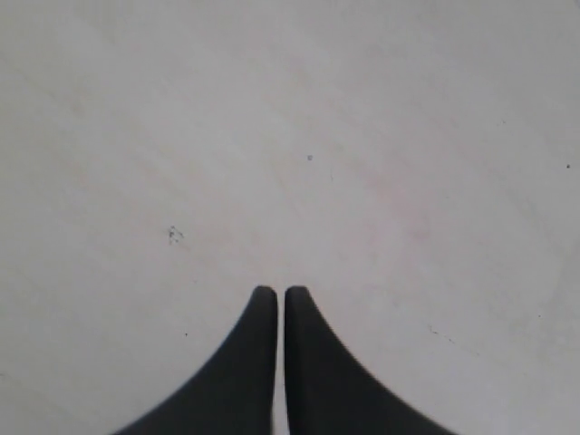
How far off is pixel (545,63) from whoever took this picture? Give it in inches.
That's 18.4 inches.
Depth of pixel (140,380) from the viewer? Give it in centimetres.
Somewhere near 30.9 centimetres.
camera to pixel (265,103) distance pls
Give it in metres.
It's about 0.374 metres away.
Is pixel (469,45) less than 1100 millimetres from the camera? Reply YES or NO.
YES
